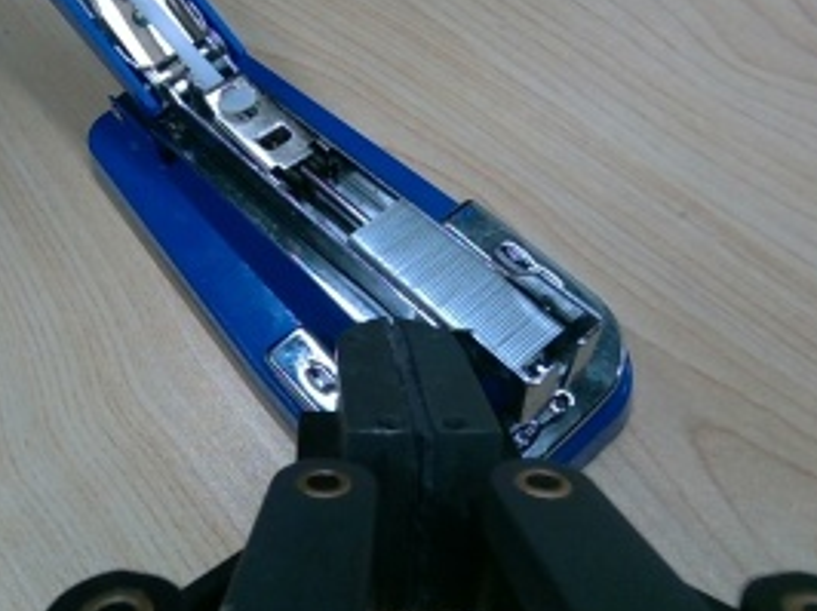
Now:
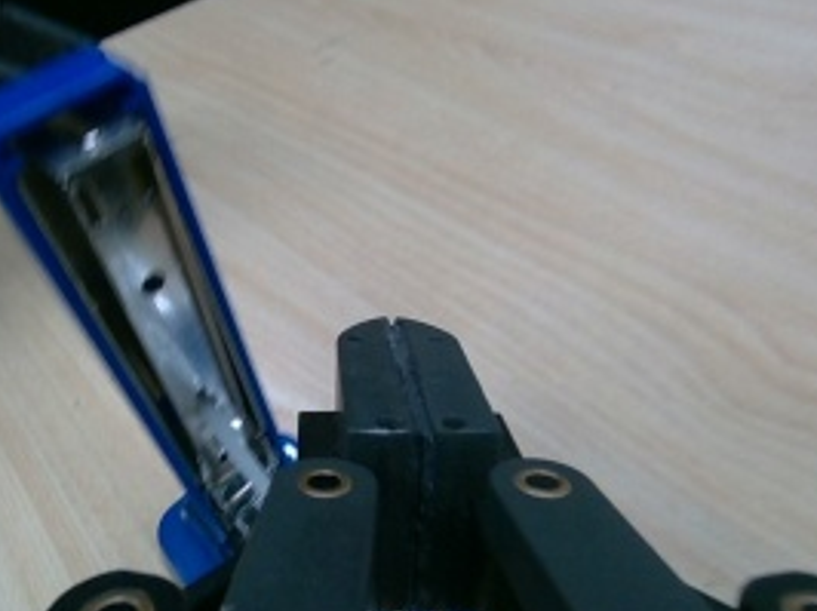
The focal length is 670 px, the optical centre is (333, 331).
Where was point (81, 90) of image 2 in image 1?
moved
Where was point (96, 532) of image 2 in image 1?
[23, 149]
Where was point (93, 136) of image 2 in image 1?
moved
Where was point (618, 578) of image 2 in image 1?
on the gripper
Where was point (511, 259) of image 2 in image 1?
out of view
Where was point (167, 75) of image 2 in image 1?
out of view
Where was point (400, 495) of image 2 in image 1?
on the gripper
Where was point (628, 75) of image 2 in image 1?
out of view
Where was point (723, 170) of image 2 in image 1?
out of view
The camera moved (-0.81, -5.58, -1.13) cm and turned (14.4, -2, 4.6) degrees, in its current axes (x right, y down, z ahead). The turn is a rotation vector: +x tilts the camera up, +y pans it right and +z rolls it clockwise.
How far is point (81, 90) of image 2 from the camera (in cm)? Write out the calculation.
Same point in image 1: it moved, so can't triangulate
Depth by eye ~ 10.9 cm
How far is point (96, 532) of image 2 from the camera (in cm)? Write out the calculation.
Same point in image 1: (23, 149)
Lens distortion: small
Without the rotation = (23, 149) rotated by (-14.4, 2, -4.6) degrees = (54, 346)
Disparity in y = 346 - 532 = -186 px
Pixels from centre = 346 - 331 = 15 px
Depth = (focal length * move down - pixels from centre * move ahead) / disparity = (670 * (-5.58) - 15 * (-1.13)) / (-186) = (-3738.6 - (-16.95)) / (-186) = -3721.65 / (-186) = 20.0 cm
